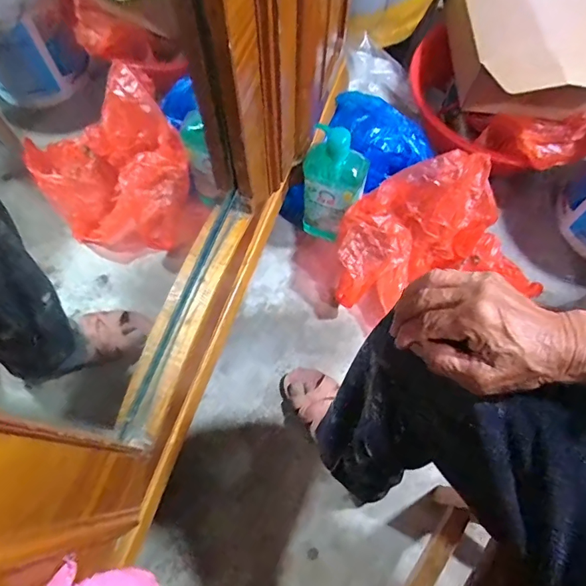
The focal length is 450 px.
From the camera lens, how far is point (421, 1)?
2.935 feet

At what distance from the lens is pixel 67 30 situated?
85.0 cm

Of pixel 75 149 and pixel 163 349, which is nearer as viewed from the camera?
pixel 163 349

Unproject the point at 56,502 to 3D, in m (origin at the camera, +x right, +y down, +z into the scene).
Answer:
(-0.174, 0.154, 0.329)

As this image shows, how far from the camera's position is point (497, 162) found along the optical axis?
0.835 meters

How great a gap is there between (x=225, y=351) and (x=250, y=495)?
23.6 centimetres

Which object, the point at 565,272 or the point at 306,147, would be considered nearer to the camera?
the point at 306,147

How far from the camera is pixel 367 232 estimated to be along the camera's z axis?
28.50 inches

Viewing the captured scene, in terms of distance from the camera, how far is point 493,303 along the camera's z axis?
29.4cm

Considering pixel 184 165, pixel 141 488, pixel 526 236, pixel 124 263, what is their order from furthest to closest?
pixel 526 236, pixel 124 263, pixel 184 165, pixel 141 488

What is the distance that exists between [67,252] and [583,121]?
0.950 m

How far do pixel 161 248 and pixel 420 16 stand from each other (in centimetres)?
72.5

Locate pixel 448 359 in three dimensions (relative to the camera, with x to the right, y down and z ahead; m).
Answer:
(0.107, 0.046, 0.309)

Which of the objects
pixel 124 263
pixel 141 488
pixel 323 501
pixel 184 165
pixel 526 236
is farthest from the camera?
pixel 526 236

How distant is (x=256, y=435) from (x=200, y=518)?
0.148 metres

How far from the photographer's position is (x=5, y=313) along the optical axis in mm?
577

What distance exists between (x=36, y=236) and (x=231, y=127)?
56.1cm

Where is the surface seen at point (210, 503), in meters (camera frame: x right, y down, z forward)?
(-0.129, 0.330, 0.703)

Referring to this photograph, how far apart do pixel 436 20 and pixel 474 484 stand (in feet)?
2.946

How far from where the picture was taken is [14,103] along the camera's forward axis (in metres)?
0.979

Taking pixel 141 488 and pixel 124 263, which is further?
pixel 124 263

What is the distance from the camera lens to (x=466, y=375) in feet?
0.993

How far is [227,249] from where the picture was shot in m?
0.596
